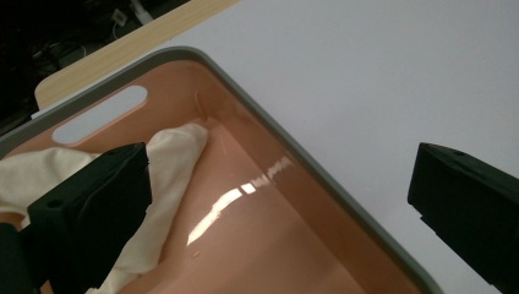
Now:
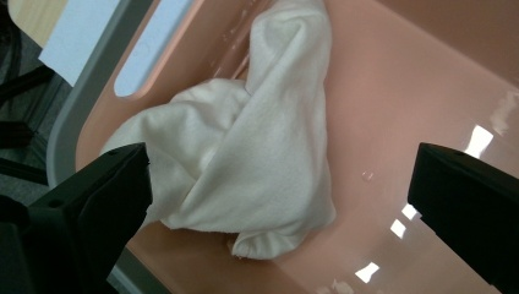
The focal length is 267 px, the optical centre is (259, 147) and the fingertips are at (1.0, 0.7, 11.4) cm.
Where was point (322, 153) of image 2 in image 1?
[159, 216]
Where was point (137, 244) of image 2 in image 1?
out of view
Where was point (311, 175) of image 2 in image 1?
[143, 228]
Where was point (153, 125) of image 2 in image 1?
[57, 157]
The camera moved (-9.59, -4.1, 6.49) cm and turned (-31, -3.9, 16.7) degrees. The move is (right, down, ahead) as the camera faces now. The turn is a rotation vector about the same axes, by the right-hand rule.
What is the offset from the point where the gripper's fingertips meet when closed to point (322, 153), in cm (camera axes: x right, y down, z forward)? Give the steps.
Same point in image 1: (159, 216)
Lens distortion: small
Without the rotation = (159, 216) rotated by (31, 3.9, -16.7) degrees = (183, 93)
Shift in x = 183 - 322 = -139 px
Pixels from centre = 183 - 259 = -76 px
Depth = (focal length * move right - pixels from centre * move ahead) / shift = (267 * (-9.59) - (-76) * 6.49) / (-139) = (-2560.53 - (-493.24)) / (-139) = -2067.29 / (-139) = 14.9 cm
Right of the camera = (x - centre x) * depth / focal length = (322 - 259) * 14.9 / 267 = 3.5 cm
Down from the camera = (y - centre y) * depth / focal length = (153 - 147) * 14.9 / 267 = 0.3 cm
From the fingertips = (right, down, depth) - fingertips = (3.5, 0.3, 14.9) - (1.0, 0.7, 11.4) = (2.5, -0.4, 3.5) cm
Would the fingertips close on that exact spot? no
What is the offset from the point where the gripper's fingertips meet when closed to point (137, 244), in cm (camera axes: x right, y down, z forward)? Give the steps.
Same point in image 1: out of view, so can't triangulate
Depth ~ 13.5 cm
Right of the camera = (x - centre x) * depth / focal length = (137 - 259) * 13.5 / 267 = -6.2 cm
Down from the camera = (y - centre y) * depth / focal length = (244 - 147) * 13.5 / 267 = 4.9 cm
From the fingertips = (right, down, depth) - fingertips = (-6.2, 4.9, 13.5) - (1.0, 0.7, 11.4) = (-7.2, 4.2, 2.1) cm
Would the fingertips close on that exact spot? no
